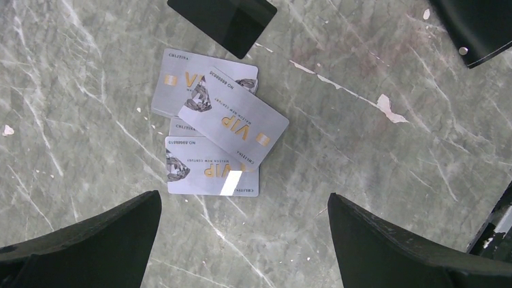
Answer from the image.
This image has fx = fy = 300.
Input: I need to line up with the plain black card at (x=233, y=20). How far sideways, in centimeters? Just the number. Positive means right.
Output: -1.5
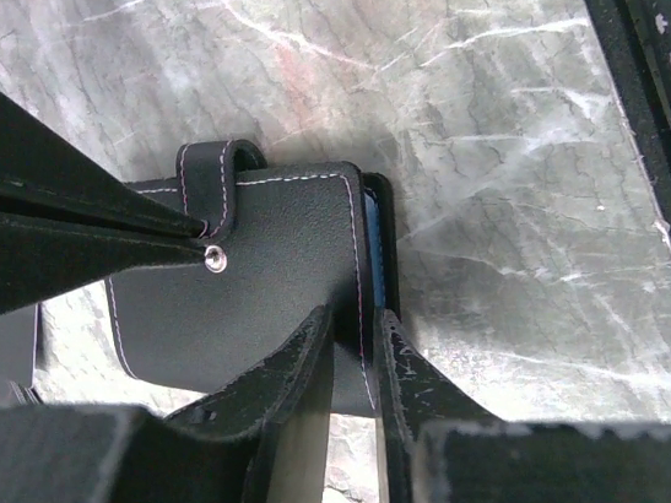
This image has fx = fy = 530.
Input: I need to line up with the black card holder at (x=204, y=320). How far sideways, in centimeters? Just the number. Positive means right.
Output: -5.0
